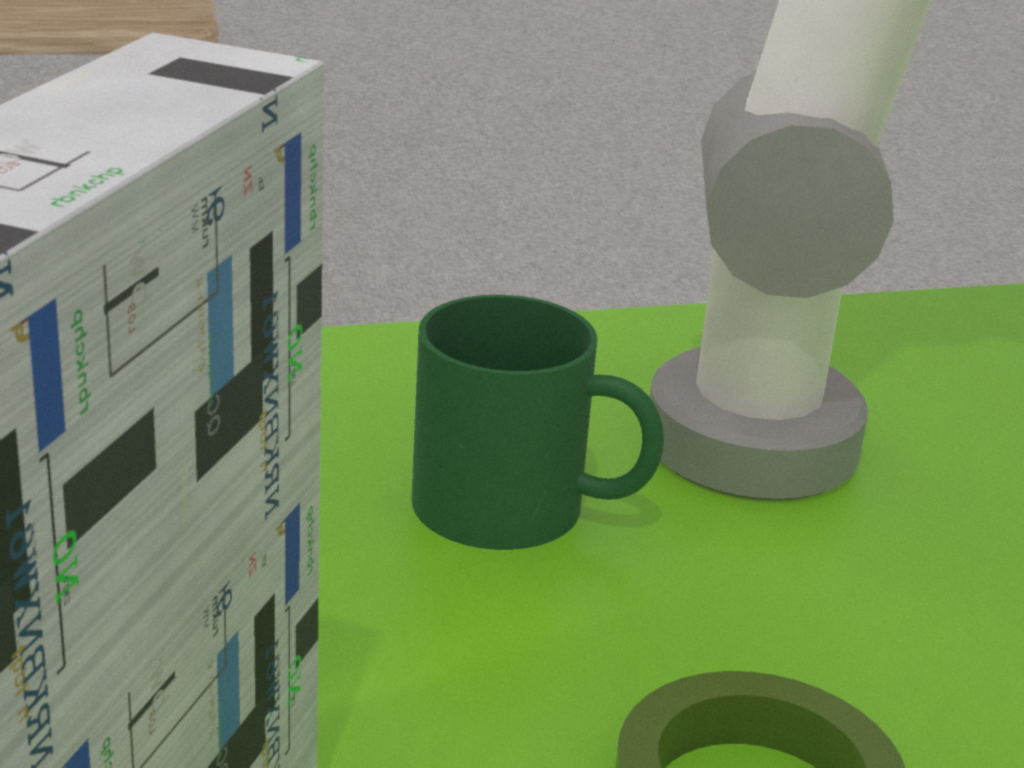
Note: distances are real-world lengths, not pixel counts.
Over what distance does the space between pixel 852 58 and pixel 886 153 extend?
2.60 m

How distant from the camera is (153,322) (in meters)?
0.40

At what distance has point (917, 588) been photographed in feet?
2.43

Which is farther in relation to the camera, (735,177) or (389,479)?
(389,479)

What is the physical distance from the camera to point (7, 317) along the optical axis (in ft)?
1.12

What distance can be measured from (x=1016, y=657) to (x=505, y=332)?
273 millimetres

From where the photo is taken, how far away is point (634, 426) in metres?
0.86

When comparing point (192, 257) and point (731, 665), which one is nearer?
point (192, 257)

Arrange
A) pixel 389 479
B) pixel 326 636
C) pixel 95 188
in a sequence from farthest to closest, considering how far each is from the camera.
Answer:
1. pixel 389 479
2. pixel 326 636
3. pixel 95 188

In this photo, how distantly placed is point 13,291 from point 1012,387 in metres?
0.70

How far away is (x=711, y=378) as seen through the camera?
80.7 cm

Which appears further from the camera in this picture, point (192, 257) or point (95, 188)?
point (192, 257)

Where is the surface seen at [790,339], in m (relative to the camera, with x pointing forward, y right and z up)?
(0.779, 0.133, 0.021)

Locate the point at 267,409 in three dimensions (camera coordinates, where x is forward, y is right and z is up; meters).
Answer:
(0.478, -0.072, -0.007)

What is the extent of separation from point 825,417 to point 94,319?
0.50m

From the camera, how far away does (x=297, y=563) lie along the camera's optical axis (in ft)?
1.73

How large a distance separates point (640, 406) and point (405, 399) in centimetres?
18.0

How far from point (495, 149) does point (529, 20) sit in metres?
0.92

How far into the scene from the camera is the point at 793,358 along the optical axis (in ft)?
2.57

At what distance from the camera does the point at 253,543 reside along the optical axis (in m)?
0.49

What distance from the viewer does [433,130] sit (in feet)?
10.43

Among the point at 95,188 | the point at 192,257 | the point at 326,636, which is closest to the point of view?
the point at 95,188

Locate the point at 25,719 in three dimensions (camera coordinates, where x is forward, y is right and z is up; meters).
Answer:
(0.382, -0.114, -0.078)
